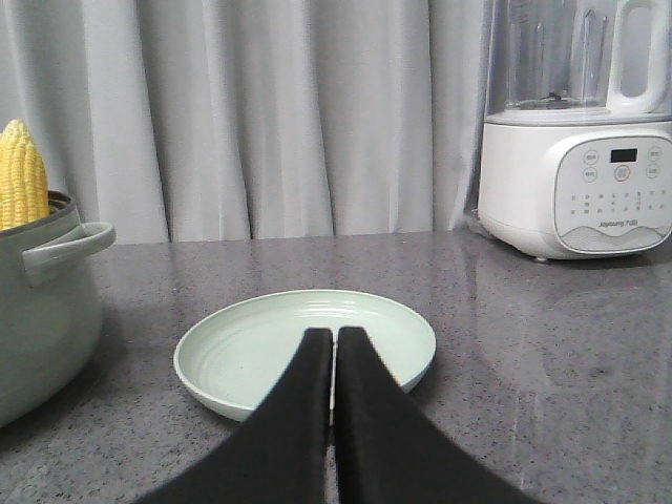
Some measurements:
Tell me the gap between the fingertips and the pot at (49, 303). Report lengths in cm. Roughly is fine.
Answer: 30
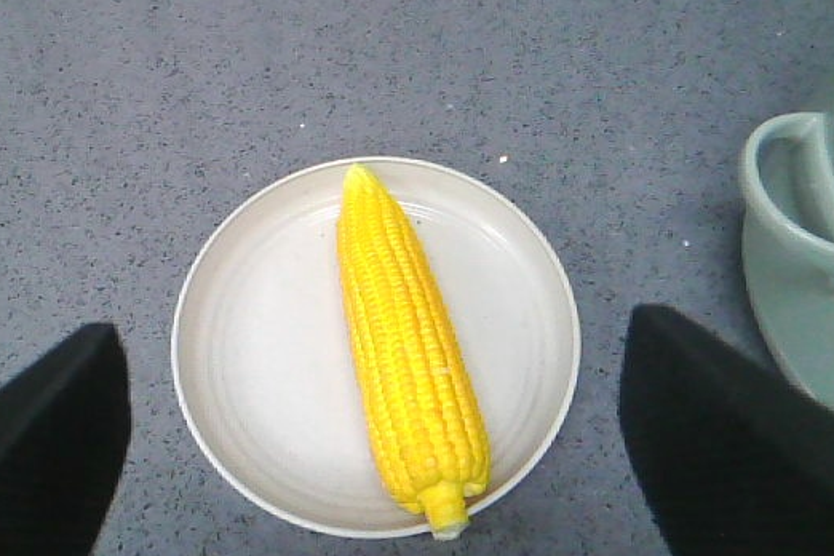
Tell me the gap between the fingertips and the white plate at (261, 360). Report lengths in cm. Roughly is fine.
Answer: 29
